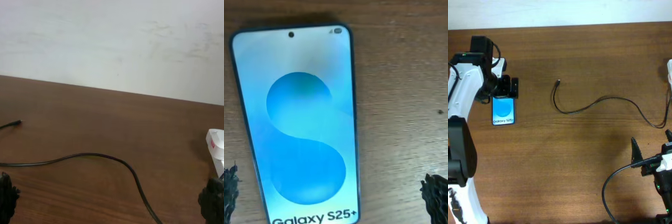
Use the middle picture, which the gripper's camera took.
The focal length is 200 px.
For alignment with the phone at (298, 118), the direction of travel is left.
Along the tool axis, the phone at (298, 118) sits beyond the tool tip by 51 mm.
